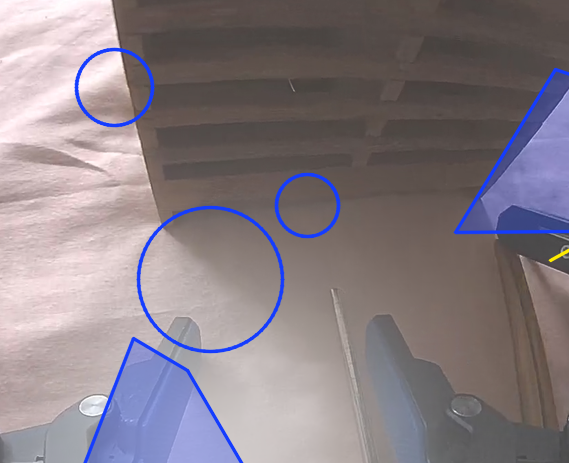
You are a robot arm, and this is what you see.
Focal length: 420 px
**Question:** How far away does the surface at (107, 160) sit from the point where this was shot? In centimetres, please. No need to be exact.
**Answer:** Close to 15 cm.

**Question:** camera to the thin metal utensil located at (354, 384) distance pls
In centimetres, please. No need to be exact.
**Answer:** It's roughly 13 cm from the lens.

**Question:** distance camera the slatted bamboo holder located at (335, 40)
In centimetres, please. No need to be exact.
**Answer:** It's roughly 9 cm from the lens.

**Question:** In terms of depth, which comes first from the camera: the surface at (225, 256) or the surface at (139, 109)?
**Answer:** The surface at (139, 109) sits closer.

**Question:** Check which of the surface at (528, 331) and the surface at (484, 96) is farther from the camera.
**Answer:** I think the surface at (528, 331).

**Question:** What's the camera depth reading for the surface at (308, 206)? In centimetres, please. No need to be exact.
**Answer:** Maybe 16 cm.

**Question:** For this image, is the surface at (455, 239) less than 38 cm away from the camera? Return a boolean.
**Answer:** true

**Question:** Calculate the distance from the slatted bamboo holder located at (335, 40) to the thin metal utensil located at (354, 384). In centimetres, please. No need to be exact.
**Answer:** 10 cm

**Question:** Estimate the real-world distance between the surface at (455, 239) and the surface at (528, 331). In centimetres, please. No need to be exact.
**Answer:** It's about 5 cm.

